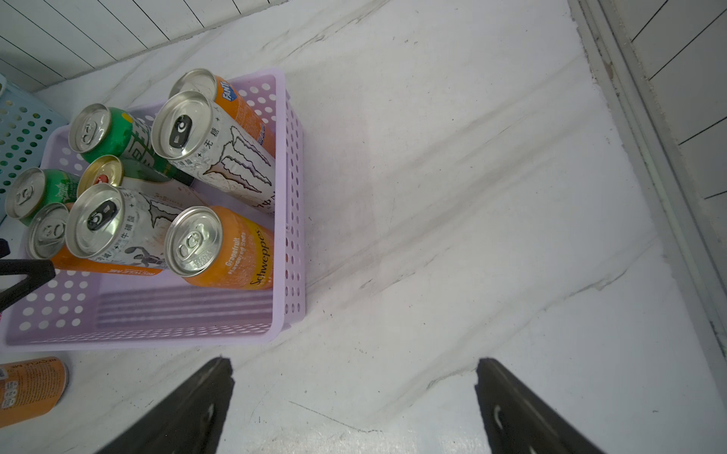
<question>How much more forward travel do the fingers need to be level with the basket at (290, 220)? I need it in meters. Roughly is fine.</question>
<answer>about 0.16 meters</answer>
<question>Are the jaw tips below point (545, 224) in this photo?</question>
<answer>yes</answer>
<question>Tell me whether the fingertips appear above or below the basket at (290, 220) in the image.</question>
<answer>below</answer>
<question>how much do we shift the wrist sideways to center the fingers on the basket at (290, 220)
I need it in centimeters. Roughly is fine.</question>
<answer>left: 6 centimeters</answer>
